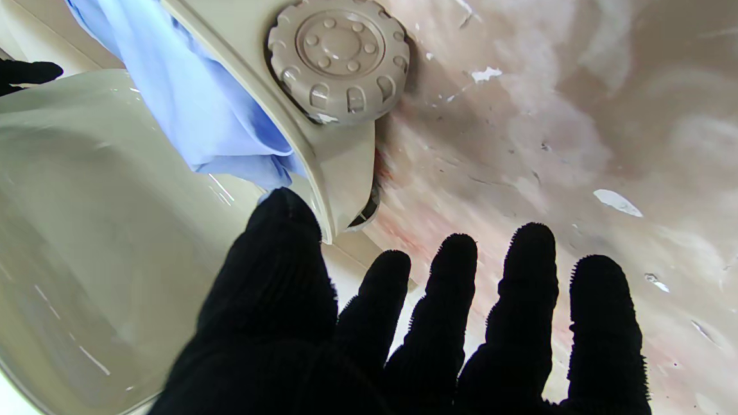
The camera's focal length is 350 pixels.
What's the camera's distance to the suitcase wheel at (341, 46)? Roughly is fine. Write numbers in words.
fourteen centimetres

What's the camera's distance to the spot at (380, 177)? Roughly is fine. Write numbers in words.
twenty-nine centimetres

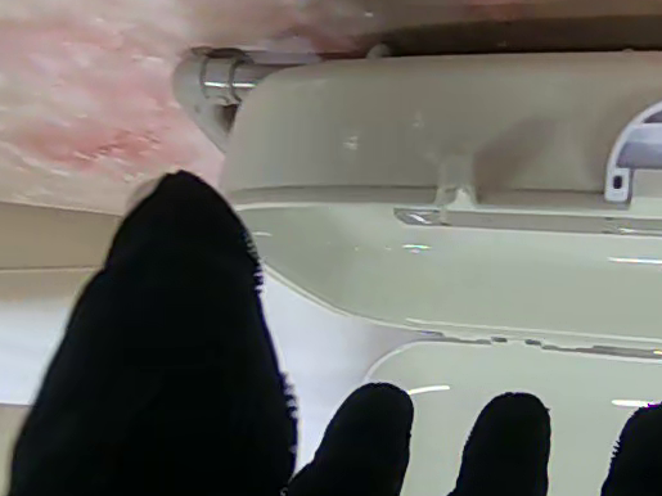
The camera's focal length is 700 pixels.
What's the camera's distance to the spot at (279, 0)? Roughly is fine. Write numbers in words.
twenty-two centimetres

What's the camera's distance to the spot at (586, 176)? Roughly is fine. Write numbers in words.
sixteen centimetres

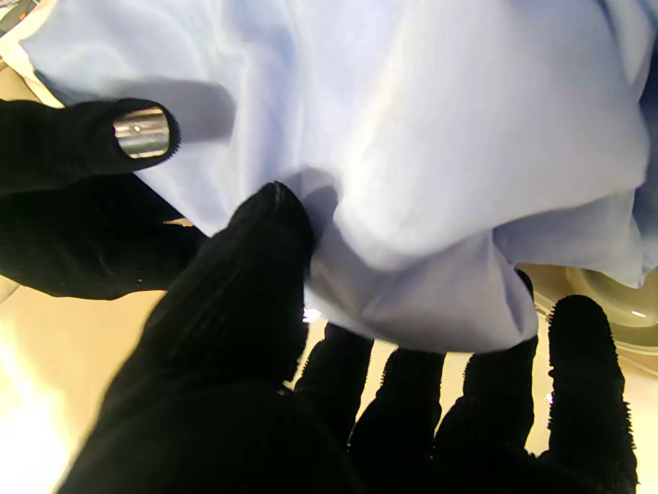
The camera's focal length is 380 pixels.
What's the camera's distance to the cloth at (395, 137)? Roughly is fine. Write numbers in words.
seven centimetres

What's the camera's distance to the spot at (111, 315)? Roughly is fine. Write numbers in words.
thirty-six centimetres

